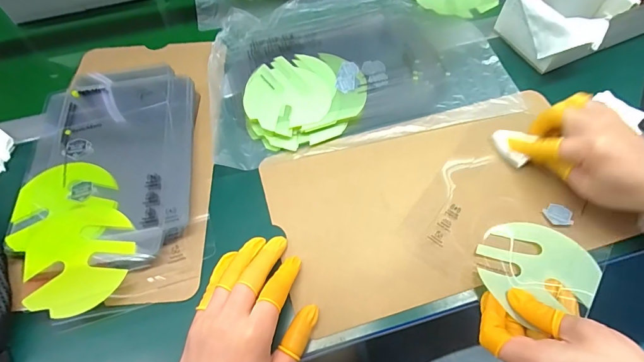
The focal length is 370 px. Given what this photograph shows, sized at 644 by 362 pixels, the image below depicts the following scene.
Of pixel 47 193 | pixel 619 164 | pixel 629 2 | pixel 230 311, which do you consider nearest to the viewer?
pixel 230 311

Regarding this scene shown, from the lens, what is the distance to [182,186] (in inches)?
13.93

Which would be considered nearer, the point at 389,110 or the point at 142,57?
the point at 389,110

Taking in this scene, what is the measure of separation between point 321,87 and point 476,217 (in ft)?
0.71

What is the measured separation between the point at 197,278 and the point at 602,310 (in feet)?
2.72

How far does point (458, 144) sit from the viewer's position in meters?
0.39

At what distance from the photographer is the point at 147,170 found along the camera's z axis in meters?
0.36

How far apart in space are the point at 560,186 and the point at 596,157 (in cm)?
5.3

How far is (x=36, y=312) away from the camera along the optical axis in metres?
0.30

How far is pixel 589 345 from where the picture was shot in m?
0.24

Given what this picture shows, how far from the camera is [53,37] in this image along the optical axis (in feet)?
1.91

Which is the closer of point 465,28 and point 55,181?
point 55,181

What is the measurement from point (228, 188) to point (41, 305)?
182mm

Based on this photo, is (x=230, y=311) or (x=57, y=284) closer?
(x=230, y=311)

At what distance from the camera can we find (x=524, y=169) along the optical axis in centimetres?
36.3

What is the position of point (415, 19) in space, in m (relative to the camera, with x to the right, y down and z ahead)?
(0.122, -0.212, 0.479)

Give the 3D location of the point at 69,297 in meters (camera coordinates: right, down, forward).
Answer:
(-0.208, 0.097, 0.302)

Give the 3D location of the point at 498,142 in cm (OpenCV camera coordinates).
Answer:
(18.4, -4.0, 38.1)

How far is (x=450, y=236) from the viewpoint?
0.34 m

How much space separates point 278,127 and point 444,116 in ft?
0.61

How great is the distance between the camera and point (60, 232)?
1.085ft

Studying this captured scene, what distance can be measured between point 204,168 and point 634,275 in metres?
0.83

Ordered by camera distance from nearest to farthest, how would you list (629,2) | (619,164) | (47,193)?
(619,164) → (47,193) → (629,2)
